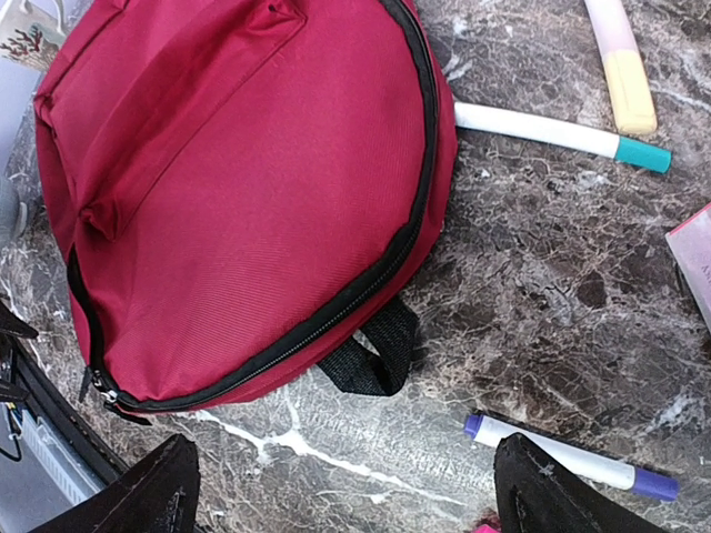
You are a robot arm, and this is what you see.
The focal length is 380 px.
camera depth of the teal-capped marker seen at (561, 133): 15.9 cm
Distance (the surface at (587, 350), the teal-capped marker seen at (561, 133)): 10.5 cm
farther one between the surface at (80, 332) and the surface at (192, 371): the surface at (80, 332)
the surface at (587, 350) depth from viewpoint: 15.2 cm
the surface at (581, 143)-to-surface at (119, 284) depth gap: 9.4 cm
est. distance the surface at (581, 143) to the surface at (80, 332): 33.8 cm
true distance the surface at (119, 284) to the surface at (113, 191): 7.4 cm
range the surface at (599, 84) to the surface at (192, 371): 26.1 cm
